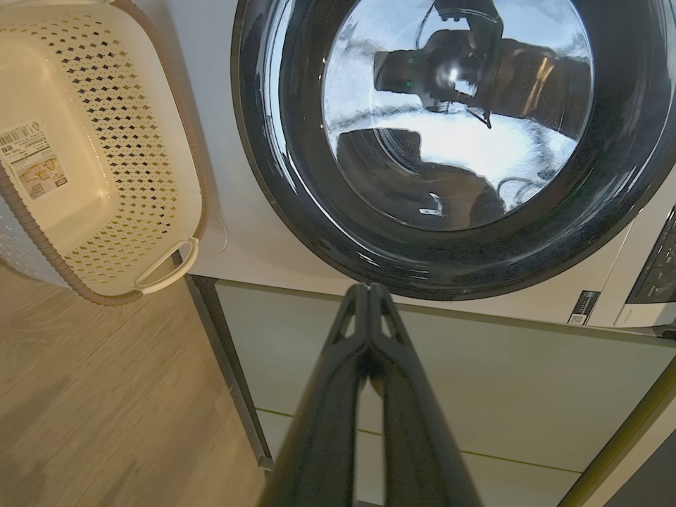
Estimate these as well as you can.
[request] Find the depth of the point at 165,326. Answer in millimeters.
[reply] Approximately 682 mm.
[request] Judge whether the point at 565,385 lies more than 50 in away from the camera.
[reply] No.
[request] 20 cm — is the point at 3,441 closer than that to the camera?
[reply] No.
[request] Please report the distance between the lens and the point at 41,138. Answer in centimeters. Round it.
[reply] Approximately 43 cm.
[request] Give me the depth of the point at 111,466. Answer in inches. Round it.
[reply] Approximately 23 in.
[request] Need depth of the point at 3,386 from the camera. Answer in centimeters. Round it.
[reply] Approximately 43 cm.
